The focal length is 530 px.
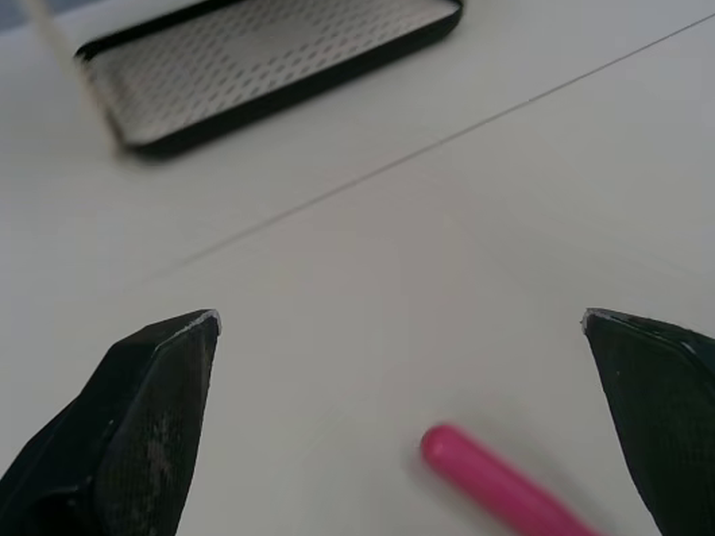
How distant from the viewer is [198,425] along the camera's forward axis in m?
0.088

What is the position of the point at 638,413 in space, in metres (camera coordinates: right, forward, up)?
(0.045, 0.084, -0.023)

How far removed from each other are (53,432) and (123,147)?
38.2 centimetres

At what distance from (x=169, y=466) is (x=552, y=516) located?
0.577 feet

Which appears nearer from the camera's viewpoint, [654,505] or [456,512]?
[654,505]

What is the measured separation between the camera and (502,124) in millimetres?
378

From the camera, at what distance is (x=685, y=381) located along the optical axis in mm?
72

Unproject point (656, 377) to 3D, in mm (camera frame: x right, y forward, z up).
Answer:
(45, 79, -16)

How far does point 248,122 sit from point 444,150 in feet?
0.488

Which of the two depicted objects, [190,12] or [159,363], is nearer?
[159,363]

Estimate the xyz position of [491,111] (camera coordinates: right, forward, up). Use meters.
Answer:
(0.099, 0.388, 0.115)

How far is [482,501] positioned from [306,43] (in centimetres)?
37.5

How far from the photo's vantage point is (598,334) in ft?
0.322

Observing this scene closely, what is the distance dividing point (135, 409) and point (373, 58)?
409 mm

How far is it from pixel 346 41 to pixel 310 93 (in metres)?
0.062

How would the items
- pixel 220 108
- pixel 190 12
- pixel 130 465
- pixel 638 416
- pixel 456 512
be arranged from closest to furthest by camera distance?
1. pixel 130 465
2. pixel 638 416
3. pixel 456 512
4. pixel 220 108
5. pixel 190 12

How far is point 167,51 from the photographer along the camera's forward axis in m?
0.455

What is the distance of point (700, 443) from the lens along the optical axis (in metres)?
0.068

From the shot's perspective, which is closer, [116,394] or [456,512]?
[116,394]

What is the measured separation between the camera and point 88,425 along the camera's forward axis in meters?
0.061

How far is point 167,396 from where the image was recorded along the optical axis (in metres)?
0.074

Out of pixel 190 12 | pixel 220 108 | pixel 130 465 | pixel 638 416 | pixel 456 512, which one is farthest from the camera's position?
pixel 190 12

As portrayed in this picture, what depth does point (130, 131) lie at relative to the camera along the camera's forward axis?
1.276ft
